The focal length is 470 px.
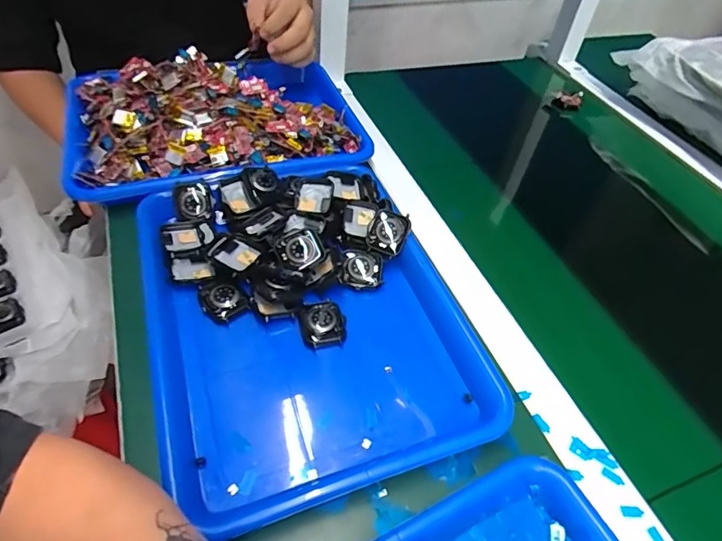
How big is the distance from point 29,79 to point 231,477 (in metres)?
0.935

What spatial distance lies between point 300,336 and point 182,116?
0.289 meters

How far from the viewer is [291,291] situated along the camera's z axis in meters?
0.413

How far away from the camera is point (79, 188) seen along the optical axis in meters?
0.466

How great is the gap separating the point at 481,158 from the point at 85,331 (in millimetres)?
764

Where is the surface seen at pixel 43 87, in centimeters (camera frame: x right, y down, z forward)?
(-60.8, -35.0, 90.2)

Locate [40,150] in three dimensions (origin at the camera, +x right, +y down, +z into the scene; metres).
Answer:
(-0.736, -0.276, 1.082)

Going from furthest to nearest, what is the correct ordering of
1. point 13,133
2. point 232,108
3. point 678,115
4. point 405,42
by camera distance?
point 405,42 > point 13,133 > point 678,115 > point 232,108

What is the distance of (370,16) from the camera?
1.247 meters

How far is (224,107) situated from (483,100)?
53.3 cm

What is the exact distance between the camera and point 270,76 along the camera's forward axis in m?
0.644

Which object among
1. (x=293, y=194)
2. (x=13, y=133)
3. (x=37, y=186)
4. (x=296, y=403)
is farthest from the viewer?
(x=37, y=186)

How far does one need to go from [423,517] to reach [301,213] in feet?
0.939

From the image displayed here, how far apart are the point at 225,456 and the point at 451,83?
703 millimetres

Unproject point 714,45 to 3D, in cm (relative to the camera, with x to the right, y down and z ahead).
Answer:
(50.9, -32.4, 67.9)

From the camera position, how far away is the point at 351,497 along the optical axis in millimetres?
329

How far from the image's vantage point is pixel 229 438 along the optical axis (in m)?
0.345

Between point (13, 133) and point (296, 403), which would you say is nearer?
point (296, 403)

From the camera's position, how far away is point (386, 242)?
448mm

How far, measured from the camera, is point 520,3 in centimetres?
135.2

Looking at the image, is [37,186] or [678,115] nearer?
[678,115]

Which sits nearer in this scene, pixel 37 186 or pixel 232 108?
pixel 232 108

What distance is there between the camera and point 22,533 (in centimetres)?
26.2
